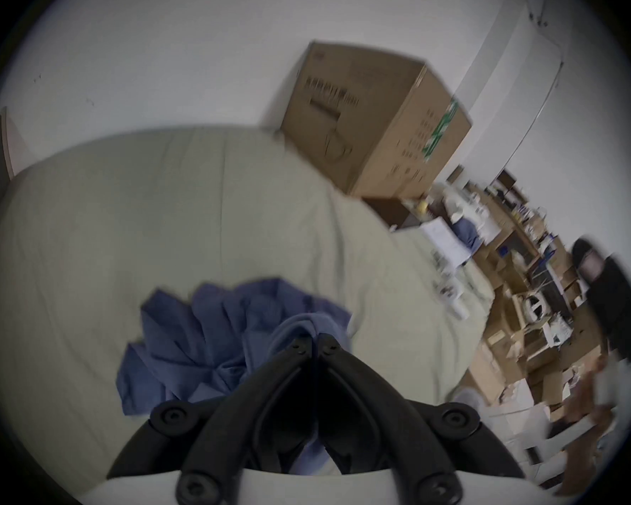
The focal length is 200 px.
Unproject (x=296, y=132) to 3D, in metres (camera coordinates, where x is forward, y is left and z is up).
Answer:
(0.789, 0.085, 0.528)

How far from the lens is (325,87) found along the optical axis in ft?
1.94

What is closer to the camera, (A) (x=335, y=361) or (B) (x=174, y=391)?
(A) (x=335, y=361)

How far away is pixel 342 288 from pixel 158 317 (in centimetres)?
31.1

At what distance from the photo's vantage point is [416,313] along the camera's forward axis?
40.2cm

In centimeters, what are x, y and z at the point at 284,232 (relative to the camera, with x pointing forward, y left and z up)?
(41.5, 6.4, 4.2)

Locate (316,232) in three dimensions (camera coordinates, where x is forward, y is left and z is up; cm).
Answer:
(45.2, -0.1, 4.6)

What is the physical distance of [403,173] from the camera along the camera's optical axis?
0.66 meters

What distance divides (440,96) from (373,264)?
55.9 centimetres

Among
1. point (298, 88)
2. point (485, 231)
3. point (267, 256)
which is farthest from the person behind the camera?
point (485, 231)

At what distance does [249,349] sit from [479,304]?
72.6 centimetres

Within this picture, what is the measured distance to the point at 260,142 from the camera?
27.11 inches

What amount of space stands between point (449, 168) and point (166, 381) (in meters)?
2.93

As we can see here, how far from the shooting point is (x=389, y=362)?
0.30m

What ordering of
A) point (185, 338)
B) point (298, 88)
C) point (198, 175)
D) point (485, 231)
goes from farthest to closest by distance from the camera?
1. point (485, 231)
2. point (298, 88)
3. point (198, 175)
4. point (185, 338)

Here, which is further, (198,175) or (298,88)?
(298,88)

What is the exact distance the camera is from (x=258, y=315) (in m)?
0.27

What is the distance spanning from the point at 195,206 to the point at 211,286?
0.20 m

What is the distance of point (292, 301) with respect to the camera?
308mm

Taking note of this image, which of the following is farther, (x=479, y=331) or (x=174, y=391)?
(x=479, y=331)

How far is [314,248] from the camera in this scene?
1.365ft

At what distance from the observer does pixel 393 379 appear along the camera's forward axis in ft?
0.93

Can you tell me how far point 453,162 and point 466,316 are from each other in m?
2.38
